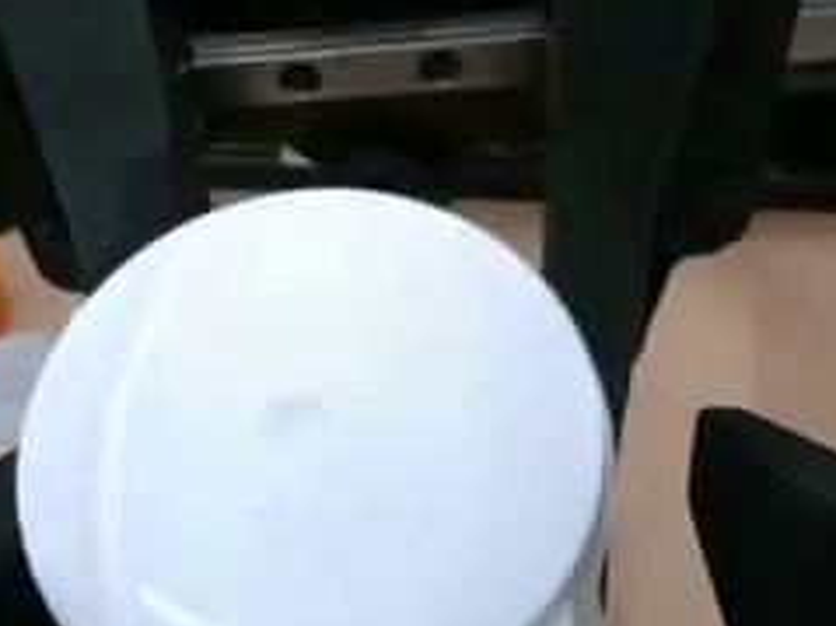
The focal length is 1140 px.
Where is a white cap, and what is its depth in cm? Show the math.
Position in the image: (313, 449)
Opposite edges: (19, 463), (606, 463)
Span in pixels = 606 − 19 = 587 px
True span ≈ 4.0 cm
Depth = focal length × true span / span in pixels = 1140 × 4.0 / 587 = 7.8 cm
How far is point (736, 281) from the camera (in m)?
0.56
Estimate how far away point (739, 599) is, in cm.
9.6
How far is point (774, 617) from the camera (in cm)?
9.1
